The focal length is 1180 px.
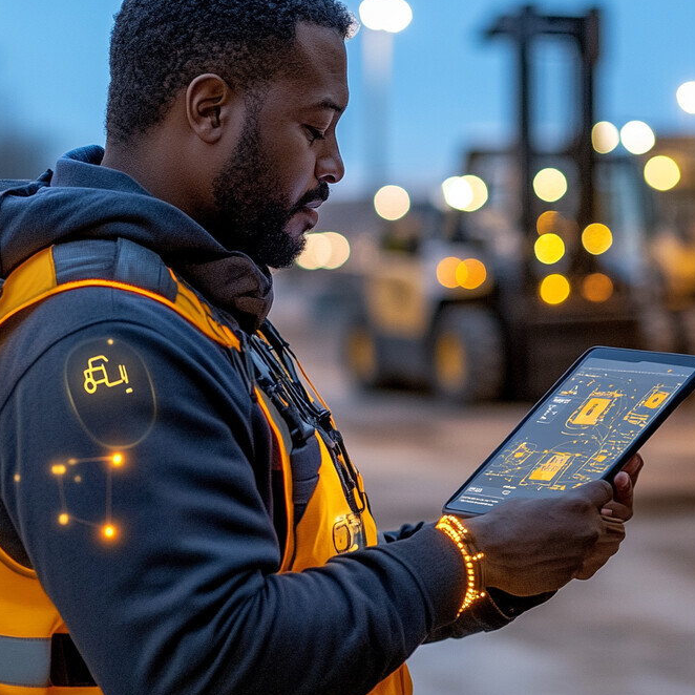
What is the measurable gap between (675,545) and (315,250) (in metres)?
30.1

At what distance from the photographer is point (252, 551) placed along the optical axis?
49.2 inches

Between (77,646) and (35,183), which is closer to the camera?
(77,646)

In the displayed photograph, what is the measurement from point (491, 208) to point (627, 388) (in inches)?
461

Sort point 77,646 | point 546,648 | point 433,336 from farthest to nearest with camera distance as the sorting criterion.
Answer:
point 433,336
point 546,648
point 77,646

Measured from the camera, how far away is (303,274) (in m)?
34.8

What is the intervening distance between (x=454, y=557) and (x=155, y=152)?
63 cm

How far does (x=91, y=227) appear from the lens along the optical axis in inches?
54.2

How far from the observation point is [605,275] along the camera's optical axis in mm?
11923

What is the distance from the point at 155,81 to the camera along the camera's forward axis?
1.50m

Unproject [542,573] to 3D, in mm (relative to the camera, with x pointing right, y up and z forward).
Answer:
(234, -272, 1425)

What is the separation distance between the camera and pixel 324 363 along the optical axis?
18.6m

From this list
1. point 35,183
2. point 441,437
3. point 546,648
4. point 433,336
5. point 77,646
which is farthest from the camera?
point 433,336

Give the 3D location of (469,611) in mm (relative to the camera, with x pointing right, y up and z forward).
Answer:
(178, -383, 1718)

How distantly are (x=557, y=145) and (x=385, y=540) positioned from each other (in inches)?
427

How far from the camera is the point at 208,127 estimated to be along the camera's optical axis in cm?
148

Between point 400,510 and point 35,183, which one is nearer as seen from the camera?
point 35,183

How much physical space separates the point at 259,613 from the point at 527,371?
35.3 feet

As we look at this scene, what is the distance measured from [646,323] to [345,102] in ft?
36.5

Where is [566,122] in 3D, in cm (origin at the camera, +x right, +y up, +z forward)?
(222, 229, 1207)

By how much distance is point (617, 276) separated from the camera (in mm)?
12144

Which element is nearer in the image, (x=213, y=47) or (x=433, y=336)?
(x=213, y=47)

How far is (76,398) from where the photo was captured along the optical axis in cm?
122
